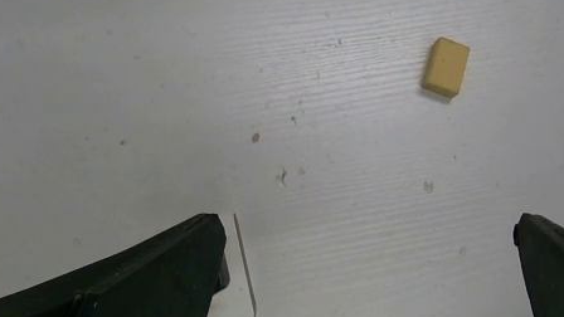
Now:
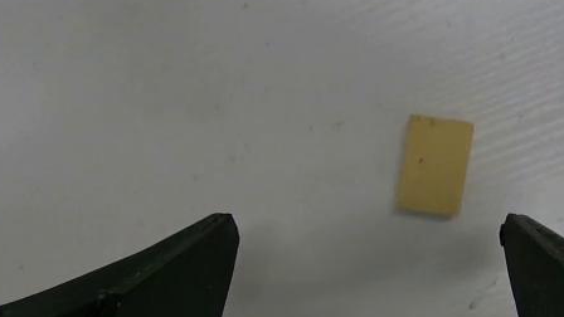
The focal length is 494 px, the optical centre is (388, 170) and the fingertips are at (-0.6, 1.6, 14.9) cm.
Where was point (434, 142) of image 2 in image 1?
[451, 52]
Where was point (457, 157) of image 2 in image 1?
[461, 63]
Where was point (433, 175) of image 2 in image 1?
[448, 68]
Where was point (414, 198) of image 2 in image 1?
[437, 77]
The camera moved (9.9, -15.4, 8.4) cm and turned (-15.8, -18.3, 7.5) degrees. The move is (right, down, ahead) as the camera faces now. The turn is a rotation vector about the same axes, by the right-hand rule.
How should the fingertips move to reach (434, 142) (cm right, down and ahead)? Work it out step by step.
Same point in image 1: (451, 52)
Lens distortion: small
With the camera's turn undone = (451, 52) rotated by (15.8, 18.3, -7.5) degrees = (614, -150)
Shift in y = -150 - 142 = -292 px
Pixels from centre = -150 - 170 = -320 px
Depth = (focal length * move down - pixels from centre * move ahead) / shift = (494 * (-15.4) - (-320) * 8.4) / (-292) = (-7607.6 - (-2688)) / (-292) = -4919.6 / (-292) = 16.8 cm
Right of the camera = (x - centre x) * depth / focal length = (434 - 388) * 16.8 / 494 = 1.6 cm
Down from the camera = (y - centre y) * depth / focal length = (142 - 170) * 16.8 / 494 = -1.0 cm
Offset = (right, down, depth) - fingertips = (1.6, -1.0, 16.8) - (-0.6, 1.6, 14.9) = (2.2, -2.6, 1.9) cm
Is that point where the fingertips would close? no
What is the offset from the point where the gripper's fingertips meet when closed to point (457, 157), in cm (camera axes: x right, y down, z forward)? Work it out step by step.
Same point in image 1: (461, 63)
Lens distortion: small
With the camera's turn undone = (461, 63) rotated by (15.8, 18.3, -7.5) degrees = (628, -139)
Shift in y = -139 - 157 = -296 px
Pixels from centre = -139 - 170 = -309 px
Depth = (focal length * move down - pixels from centre * move ahead) / shift = (494 * (-15.4) - (-309) * 8.4) / (-296) = (-7607.6 - (-2595.6)) / (-296) = -5012 / (-296) = 16.9 cm
Right of the camera = (x - centre x) * depth / focal length = (457 - 388) * 16.9 / 494 = 2.4 cm
Down from the camera = (y - centre y) * depth / focal length = (157 - 170) * 16.9 / 494 = -0.4 cm
Offset = (right, down, depth) - fingertips = (2.4, -0.4, 16.9) - (-0.6, 1.6, 14.9) = (3.0, -2.0, 2.0) cm
Is that point where the fingertips would close? no
